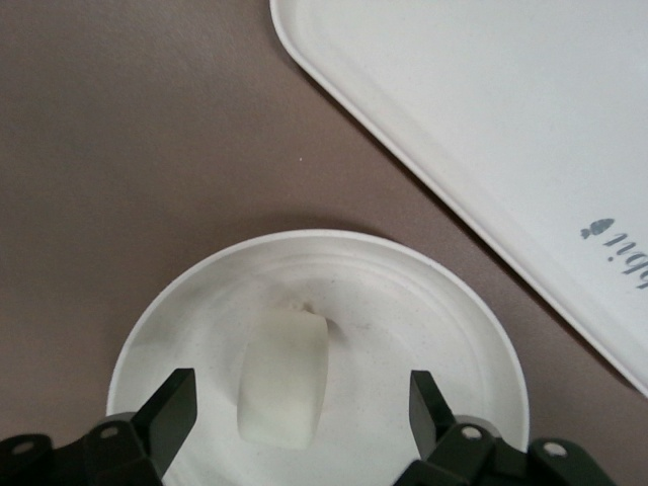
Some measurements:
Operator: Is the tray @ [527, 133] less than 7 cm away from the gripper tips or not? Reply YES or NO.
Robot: NO.
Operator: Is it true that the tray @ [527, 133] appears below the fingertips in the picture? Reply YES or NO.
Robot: NO.
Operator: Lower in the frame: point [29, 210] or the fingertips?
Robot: The fingertips.
